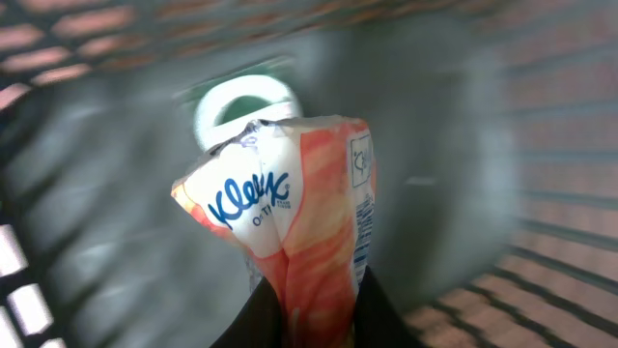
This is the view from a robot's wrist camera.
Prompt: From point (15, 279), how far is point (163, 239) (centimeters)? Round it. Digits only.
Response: 7

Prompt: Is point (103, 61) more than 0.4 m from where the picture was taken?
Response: no

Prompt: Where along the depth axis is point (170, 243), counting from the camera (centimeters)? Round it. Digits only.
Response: 21

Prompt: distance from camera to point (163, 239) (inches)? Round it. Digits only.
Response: 8

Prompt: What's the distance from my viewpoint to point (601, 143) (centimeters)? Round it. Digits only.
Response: 22

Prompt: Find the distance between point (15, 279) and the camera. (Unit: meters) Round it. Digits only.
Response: 0.17

